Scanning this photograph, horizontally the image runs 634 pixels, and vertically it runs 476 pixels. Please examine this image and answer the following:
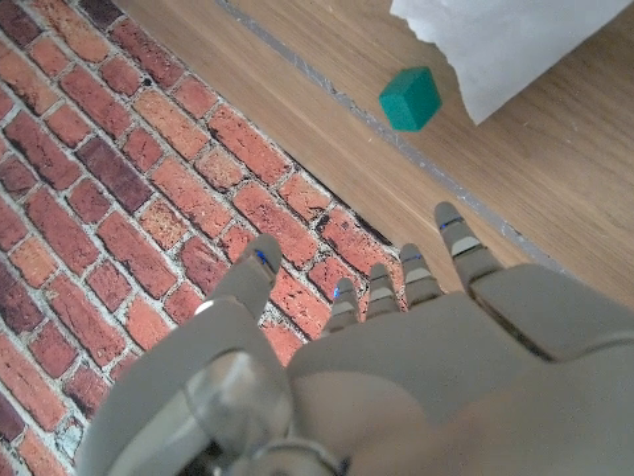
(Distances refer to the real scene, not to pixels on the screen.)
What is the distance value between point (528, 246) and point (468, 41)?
0.537 ft

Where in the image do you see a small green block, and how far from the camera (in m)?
[408,98], 0.176 m

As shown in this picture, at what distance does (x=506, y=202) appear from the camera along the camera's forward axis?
21.3 centimetres

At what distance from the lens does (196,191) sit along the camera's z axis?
560mm

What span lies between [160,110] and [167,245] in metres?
0.249

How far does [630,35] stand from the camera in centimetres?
10.1

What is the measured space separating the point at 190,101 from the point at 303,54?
1.359 feet

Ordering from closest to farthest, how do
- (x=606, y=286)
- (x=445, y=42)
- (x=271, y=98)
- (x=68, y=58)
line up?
1. (x=445, y=42)
2. (x=606, y=286)
3. (x=271, y=98)
4. (x=68, y=58)

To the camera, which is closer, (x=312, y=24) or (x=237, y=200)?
(x=312, y=24)

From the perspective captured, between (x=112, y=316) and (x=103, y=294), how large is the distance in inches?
1.61

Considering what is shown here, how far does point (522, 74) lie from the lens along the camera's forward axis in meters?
0.138

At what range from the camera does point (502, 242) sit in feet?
0.835

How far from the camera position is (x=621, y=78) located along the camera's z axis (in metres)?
0.111

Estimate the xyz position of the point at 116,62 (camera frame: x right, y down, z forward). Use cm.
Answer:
(-40.2, -32.5, 63.1)

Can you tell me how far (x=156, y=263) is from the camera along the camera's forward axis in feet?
1.778

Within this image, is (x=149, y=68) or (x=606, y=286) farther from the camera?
(x=149, y=68)

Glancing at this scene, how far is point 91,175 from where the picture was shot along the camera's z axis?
59.0 centimetres

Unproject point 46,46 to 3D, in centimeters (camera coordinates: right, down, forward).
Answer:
(-55.2, -36.0, 65.3)
